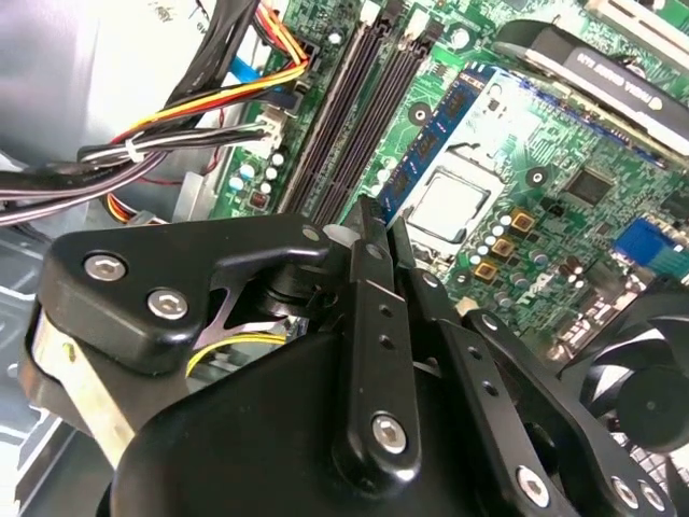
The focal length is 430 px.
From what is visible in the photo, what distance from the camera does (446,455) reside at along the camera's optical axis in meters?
0.075

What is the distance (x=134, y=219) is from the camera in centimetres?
22.9

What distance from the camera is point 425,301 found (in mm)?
117

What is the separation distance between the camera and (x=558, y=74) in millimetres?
144

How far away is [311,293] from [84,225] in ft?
0.509

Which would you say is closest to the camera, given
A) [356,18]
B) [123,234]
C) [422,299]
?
[123,234]

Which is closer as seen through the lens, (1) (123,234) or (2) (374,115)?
(1) (123,234)

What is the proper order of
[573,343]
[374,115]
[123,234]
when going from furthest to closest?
1. [573,343]
2. [374,115]
3. [123,234]

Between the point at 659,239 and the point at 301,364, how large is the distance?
0.769 feet

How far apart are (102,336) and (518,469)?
0.072 m

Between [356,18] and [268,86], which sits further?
[356,18]

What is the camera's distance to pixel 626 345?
21.9 centimetres

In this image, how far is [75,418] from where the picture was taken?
82 millimetres

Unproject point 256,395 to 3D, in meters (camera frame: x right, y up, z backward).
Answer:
(-0.014, -0.023, -0.070)

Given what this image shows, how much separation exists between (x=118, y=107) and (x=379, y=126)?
0.485 feet

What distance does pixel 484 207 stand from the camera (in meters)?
0.238

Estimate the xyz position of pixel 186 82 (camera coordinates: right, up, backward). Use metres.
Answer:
(-0.060, 0.067, -0.164)

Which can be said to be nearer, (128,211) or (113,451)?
(113,451)

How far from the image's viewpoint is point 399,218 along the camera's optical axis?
16.2 cm

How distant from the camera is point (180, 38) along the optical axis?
221 mm

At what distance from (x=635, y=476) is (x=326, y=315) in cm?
7.6

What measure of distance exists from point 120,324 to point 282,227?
5.3 centimetres

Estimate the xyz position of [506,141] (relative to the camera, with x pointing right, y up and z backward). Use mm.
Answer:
(87, 60, -225)
